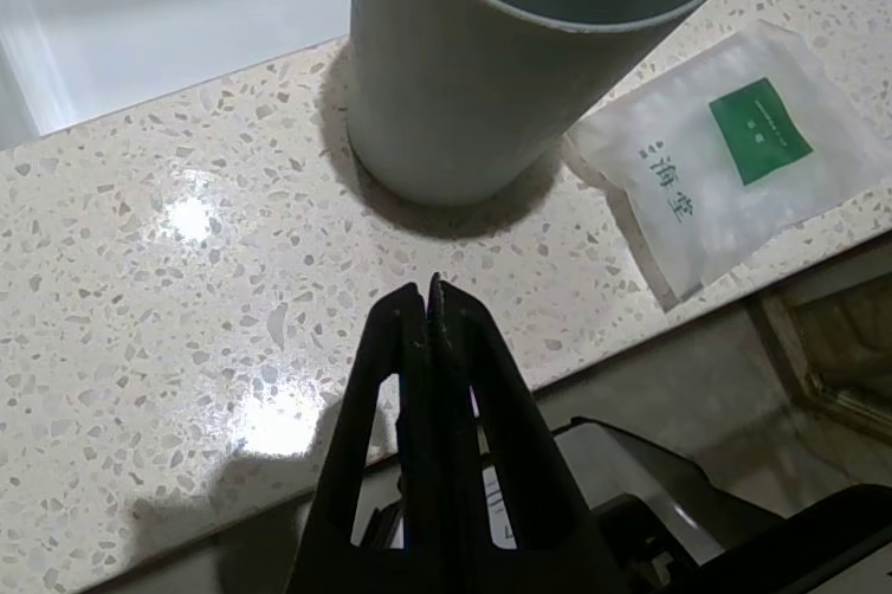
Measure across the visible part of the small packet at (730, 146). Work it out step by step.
Physical size: about 6.3 cm
Endpoints: (682, 64), (779, 229)
Apparent size = sqrt((779 - 682)^2 + (229 - 64)^2) = 191 px
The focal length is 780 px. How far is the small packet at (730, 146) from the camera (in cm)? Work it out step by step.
Distance = focal length * physical size / apparent size = 780 * 6.3 / 191 = 25.7 cm
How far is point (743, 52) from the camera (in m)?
0.259
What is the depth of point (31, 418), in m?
0.216
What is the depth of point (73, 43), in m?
0.376
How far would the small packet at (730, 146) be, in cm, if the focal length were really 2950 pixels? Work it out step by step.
Distance = focal length * physical size / apparent size = 2950 * 6.3 / 191 = 97.3 cm
